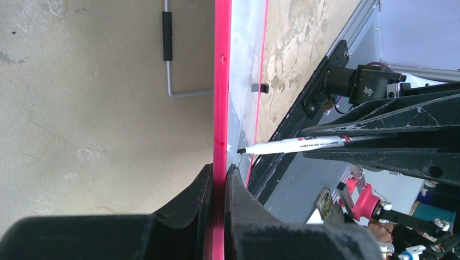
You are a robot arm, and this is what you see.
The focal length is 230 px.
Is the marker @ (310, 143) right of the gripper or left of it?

right

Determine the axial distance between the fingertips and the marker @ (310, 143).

2.5 cm

